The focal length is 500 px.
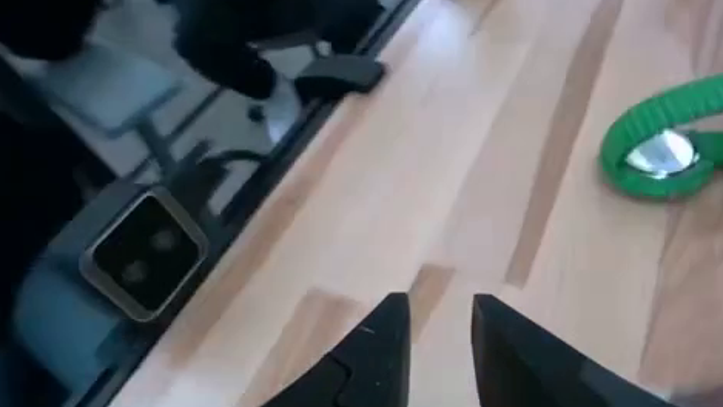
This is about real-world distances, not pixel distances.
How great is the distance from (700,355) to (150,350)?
21.2 centimetres

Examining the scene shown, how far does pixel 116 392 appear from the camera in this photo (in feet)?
0.690

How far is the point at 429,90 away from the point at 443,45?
0.156ft

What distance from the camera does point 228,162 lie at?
265 millimetres

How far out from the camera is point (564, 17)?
1.004 ft

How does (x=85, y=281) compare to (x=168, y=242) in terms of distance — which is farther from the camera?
(x=168, y=242)

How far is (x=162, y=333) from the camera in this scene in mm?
224

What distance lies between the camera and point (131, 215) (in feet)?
0.674

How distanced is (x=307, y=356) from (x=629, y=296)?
0.400 feet

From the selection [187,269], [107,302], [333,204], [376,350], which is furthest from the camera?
[333,204]

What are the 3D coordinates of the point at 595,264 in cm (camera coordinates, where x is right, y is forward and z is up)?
(8.9, 18.4, -2.3)

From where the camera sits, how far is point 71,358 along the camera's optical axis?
0.757 feet

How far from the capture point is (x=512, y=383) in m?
0.076

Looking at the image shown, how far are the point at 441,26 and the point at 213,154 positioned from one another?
180 mm

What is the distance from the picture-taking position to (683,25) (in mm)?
268

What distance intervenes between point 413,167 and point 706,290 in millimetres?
137

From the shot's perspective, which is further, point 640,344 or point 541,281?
point 541,281

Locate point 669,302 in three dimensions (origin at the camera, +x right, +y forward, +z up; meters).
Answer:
(0.107, 0.165, -0.035)

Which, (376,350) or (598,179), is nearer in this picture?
(376,350)

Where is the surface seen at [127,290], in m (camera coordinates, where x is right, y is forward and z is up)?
(-0.094, 0.206, -0.035)

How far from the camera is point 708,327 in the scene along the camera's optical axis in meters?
0.156

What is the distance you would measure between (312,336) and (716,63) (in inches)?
9.29

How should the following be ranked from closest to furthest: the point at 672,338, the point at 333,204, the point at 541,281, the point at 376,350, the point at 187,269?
the point at 376,350 < the point at 672,338 < the point at 541,281 < the point at 187,269 < the point at 333,204
